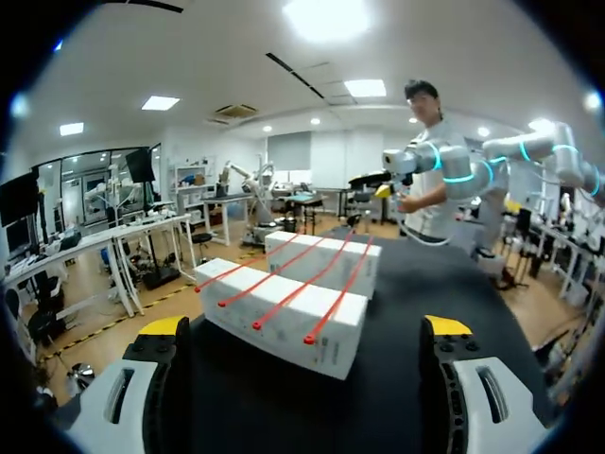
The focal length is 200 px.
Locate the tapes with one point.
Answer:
(284, 293)

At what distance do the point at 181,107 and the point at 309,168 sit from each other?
149.74 inches

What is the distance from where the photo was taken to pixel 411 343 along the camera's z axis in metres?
0.272

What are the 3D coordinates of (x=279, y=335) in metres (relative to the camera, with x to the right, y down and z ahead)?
(-0.038, 0.137, 0.245)

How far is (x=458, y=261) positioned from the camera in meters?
0.581

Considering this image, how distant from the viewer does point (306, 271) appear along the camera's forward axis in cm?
47.0

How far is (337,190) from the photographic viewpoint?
4.899m

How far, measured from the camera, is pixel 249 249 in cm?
294.2

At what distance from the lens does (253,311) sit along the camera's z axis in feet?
0.832

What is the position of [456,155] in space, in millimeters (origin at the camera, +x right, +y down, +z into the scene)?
(418, -220, 416)

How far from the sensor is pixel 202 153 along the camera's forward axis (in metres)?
4.213

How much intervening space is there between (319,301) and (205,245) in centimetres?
334.0

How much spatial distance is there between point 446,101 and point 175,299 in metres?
4.809

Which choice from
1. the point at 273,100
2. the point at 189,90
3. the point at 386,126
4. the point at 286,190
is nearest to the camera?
the point at 189,90

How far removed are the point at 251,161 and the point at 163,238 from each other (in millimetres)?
3455

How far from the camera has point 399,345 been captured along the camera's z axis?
0.895ft

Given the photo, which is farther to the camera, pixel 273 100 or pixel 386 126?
pixel 386 126

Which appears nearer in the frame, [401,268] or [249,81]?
[401,268]
